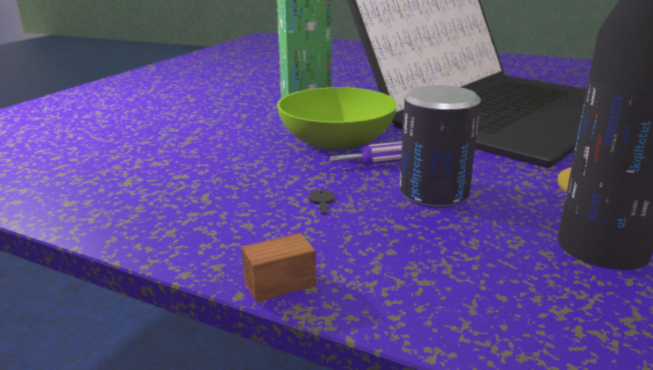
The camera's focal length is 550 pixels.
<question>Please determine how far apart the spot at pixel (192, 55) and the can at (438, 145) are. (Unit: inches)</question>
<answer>33.5 in</answer>
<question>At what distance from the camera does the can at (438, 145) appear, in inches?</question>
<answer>21.1 in</answer>
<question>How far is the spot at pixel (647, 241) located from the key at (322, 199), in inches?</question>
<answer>11.7 in</answer>
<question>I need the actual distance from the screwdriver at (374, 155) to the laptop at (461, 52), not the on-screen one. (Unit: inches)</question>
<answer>14.7 in</answer>
